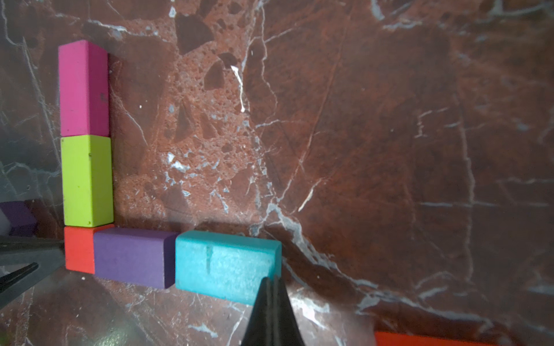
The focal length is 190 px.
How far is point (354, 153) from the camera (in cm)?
9.9
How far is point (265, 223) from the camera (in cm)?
11.3
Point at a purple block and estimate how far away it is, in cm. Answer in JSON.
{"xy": [133, 254], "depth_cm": 12.3}
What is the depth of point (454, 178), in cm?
8.7
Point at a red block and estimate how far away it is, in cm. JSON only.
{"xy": [79, 236], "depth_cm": 13.7}
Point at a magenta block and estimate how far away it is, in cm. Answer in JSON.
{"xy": [83, 59], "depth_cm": 13.2}
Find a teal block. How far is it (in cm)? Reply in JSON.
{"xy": [224, 264], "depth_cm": 10.3}
